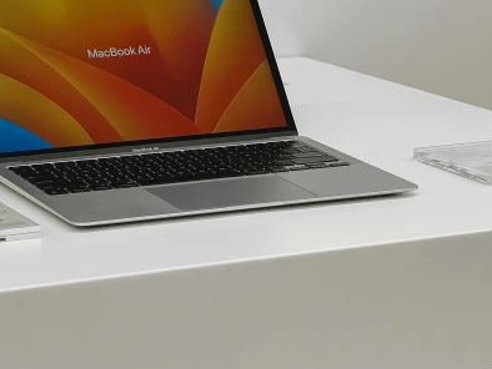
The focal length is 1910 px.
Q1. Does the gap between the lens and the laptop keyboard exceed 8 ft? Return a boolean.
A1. false

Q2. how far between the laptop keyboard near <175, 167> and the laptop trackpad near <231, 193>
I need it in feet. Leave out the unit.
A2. 0.3

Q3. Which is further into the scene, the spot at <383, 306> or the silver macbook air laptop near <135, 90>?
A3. silver macbook air laptop near <135, 90>

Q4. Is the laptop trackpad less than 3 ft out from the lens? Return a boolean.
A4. false

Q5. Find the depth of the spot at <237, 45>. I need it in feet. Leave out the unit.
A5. 5.8

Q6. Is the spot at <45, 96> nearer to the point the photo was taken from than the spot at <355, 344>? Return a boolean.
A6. false

